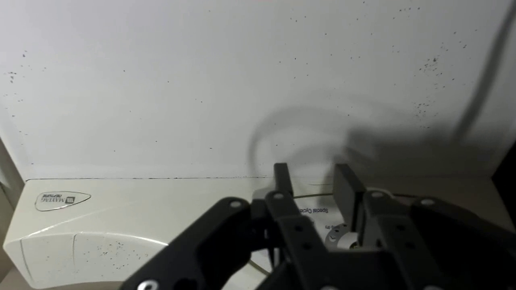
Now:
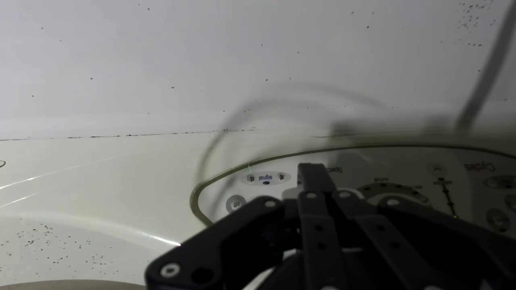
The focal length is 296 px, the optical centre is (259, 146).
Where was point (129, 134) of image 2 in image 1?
[176, 177]
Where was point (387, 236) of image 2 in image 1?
on the gripper
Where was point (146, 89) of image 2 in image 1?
[193, 149]
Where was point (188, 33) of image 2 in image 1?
[226, 116]
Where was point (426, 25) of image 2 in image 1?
[389, 116]
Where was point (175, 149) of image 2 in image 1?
[209, 190]
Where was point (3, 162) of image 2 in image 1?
[89, 195]
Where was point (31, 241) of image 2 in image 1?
[105, 253]
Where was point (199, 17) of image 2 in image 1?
[235, 107]
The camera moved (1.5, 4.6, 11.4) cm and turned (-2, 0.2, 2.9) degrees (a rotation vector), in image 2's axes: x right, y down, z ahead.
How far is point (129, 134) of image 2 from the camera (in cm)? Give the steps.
Same point in image 1: (176, 177)
Lens distortion: small
Corrected for the turn = (176, 177) rotated by (2, -0.2, -2.9) degrees = (177, 171)
Parallax in x = 177 − 129 = 48 px
Pixels from centre = 177 − 259 = -82 px
Depth = (focal length × move right − pixels from centre × move ahead) ÷ parallax = (296 × 1.5 − (-82) × 11.4) ÷ 48 = (444 − (-934.8)) ÷ 48 = 1378.8 ÷ 48 = 28.7 cm
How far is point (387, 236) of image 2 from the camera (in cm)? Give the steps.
Same point in image 1: it moves with the camera, so can't triangulate
Depth by eye ≈ 9.3 cm
